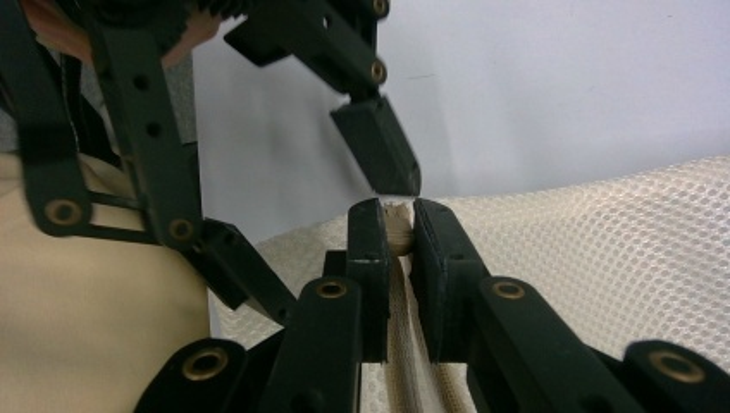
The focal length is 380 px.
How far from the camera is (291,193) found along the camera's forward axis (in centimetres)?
18.2

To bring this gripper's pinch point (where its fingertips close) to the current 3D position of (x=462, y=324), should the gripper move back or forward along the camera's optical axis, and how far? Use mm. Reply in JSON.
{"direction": "back", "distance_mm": 38}

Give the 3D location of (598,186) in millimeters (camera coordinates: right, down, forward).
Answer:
(104, -9, 166)

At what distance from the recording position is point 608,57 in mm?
202

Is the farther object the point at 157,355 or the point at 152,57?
the point at 157,355

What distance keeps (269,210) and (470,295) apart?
0.127 m

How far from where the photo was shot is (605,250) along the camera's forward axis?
161 mm

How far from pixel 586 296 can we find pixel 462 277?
4.63 inches

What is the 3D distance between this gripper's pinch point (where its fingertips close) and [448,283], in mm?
42

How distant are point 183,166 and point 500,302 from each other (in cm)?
7.5

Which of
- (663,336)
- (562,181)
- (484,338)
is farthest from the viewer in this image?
(562,181)

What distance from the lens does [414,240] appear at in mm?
94

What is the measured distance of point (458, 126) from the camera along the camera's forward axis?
0.627 ft

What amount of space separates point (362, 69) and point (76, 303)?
0.183m

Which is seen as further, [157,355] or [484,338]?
[157,355]

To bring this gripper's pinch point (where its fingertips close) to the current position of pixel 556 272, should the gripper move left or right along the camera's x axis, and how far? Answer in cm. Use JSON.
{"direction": "right", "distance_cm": 7.6}

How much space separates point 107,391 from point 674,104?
0.315 metres

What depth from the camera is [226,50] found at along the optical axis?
0.670 ft

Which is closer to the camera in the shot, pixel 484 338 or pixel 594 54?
pixel 484 338

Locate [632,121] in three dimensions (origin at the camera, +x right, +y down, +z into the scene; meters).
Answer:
(0.139, -0.044, 0.192)

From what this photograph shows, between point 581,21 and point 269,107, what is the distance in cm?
18.0

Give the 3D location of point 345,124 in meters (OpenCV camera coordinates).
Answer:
(-0.007, -0.032, 0.146)

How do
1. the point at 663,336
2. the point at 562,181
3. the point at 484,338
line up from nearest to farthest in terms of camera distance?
the point at 484,338 → the point at 663,336 → the point at 562,181

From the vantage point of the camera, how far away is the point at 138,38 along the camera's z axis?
8.0 cm

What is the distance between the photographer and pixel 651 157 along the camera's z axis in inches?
7.34

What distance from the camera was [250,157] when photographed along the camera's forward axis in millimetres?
187

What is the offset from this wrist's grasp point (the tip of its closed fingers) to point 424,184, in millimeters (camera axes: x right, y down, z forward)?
(20, -17, 71)
